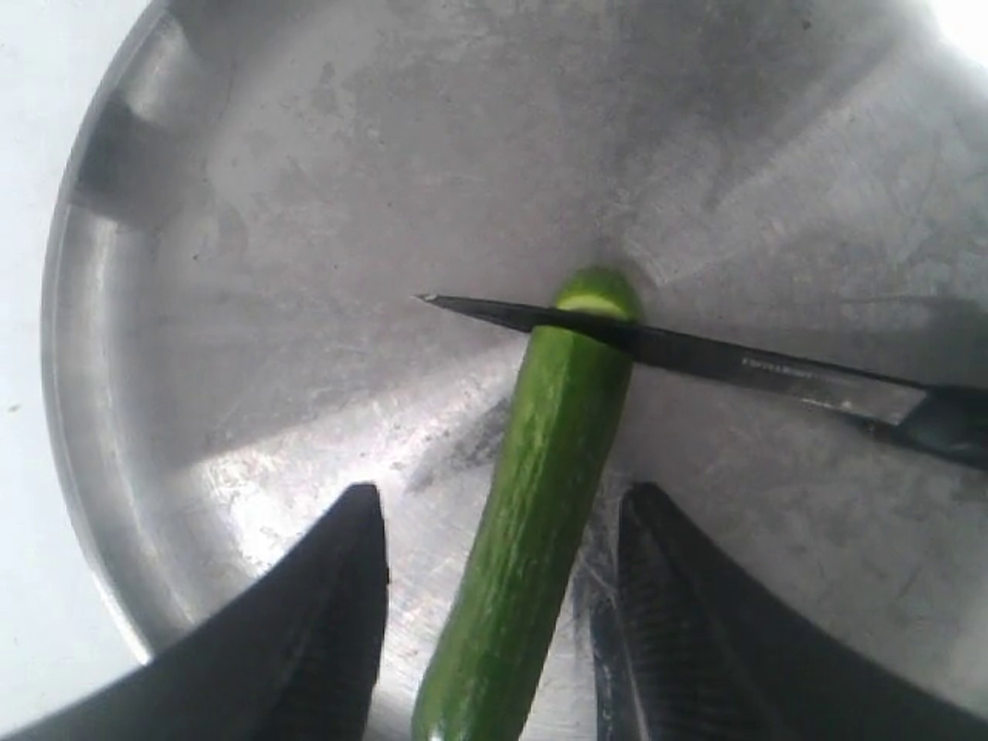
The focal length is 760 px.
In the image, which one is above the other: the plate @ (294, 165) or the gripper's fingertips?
In the image, the plate @ (294, 165) is above the gripper's fingertips.
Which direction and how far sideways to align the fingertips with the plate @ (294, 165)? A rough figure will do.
The left/right gap between the gripper fingers and the plate measures 52 millimeters to the left.
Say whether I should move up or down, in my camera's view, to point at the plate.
To aim directly at the plate, the end effector must shift, in its own camera frame, up.
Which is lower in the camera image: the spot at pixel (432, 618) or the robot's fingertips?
The spot at pixel (432, 618) is lower in the camera image.
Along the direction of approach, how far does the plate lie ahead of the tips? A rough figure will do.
The along-axis distance from the fingertips to the plate works out to 96 millimeters.
